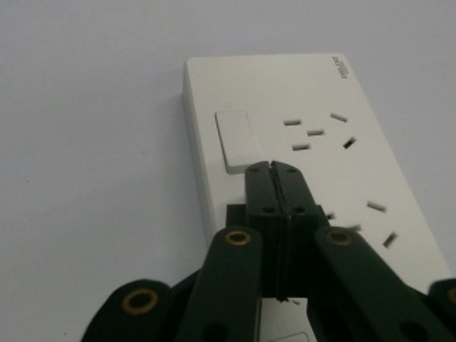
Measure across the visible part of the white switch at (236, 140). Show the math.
True span ≈ 1.4 cm
Opposite edges: (222, 144), (254, 137)
Span in the image = √((254 − 222)² + (144 − 137)²) = 33 px
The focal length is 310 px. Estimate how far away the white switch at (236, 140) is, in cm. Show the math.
Depth = focal length × true span / span in the image = 310 × 1.4 / 33 = 13.2 cm
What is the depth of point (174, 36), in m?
0.184
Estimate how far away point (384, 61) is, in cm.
20.3
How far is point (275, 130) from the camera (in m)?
0.133
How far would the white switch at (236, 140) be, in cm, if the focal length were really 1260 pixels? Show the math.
Depth = focal length × true span / span in the image = 1260 × 1.4 / 33 = 53.5 cm
